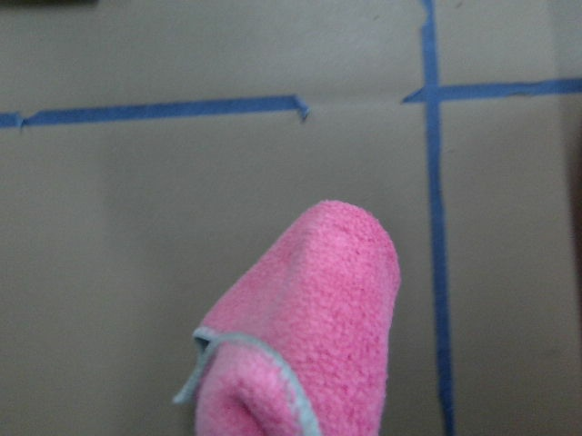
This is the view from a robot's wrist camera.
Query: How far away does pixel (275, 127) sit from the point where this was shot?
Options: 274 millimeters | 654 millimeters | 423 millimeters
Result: 274 millimeters
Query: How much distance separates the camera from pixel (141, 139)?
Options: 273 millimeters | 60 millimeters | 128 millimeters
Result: 273 millimeters
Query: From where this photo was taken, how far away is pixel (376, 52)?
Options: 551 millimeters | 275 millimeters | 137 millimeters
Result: 275 millimeters
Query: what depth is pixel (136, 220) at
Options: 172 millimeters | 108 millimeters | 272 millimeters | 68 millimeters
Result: 272 millimeters
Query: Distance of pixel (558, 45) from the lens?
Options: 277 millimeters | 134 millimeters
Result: 277 millimeters
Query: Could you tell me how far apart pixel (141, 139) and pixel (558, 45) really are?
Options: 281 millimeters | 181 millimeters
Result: 281 millimeters
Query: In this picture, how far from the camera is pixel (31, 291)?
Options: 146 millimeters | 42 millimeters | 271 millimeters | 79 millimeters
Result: 271 millimeters
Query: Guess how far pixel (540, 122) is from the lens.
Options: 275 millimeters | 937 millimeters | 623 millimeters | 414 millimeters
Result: 275 millimeters
